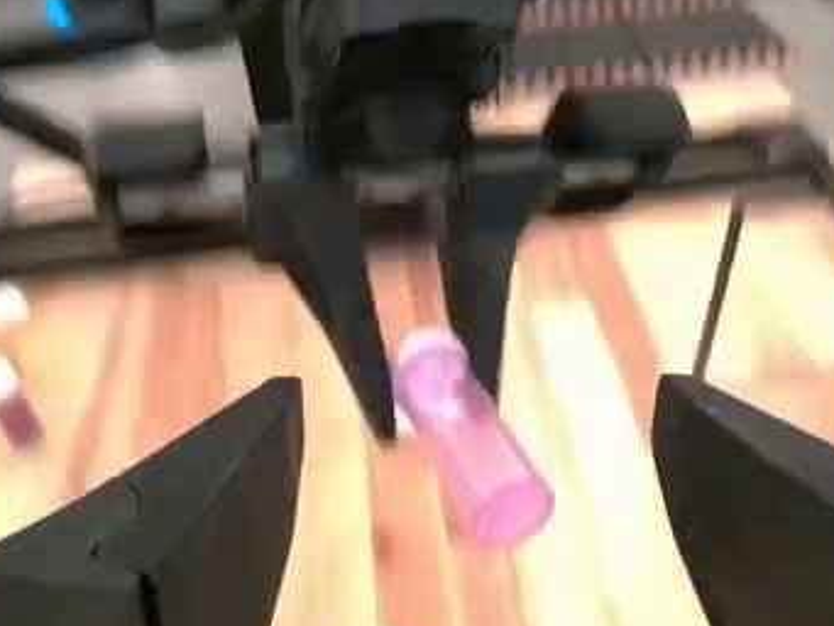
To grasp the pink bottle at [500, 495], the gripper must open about 2.1 centimeters.
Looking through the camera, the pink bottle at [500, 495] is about 19.1 centimeters away.
